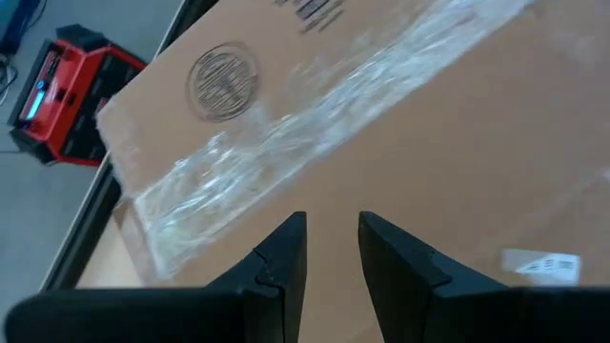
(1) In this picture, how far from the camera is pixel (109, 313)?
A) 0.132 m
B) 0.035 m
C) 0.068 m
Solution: B
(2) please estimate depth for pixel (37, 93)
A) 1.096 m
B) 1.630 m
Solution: A
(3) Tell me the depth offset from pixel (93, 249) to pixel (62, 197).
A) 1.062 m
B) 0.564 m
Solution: A
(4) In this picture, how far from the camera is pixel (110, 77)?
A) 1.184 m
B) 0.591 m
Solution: A
